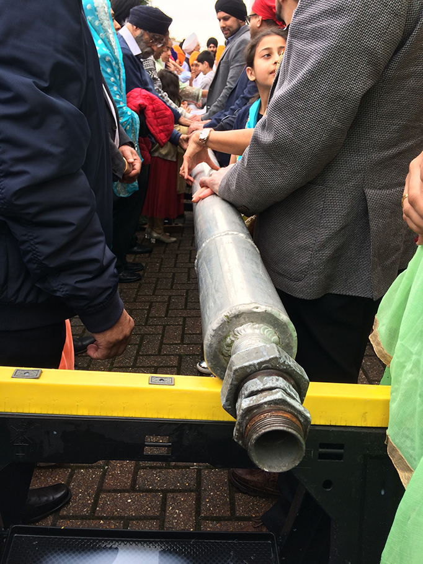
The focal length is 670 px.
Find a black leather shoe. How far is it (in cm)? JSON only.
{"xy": [44, 502], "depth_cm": 197.6}
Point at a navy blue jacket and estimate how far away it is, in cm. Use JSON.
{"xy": [142, 80], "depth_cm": 351.2}
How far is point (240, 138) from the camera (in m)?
1.963
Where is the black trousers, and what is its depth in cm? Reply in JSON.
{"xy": [128, 218], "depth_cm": 350.5}
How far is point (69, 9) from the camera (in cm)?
140.1
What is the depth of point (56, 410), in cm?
134.6
